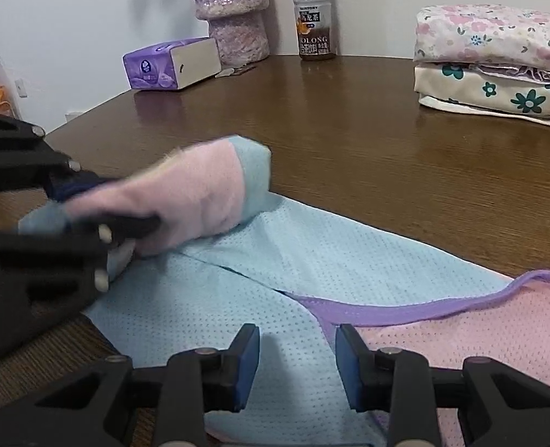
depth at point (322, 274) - 206 millimeters
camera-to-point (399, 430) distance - 61 millimeters
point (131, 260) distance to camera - 236 millimeters
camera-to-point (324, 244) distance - 223 millimeters
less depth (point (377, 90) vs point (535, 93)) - point (535, 93)
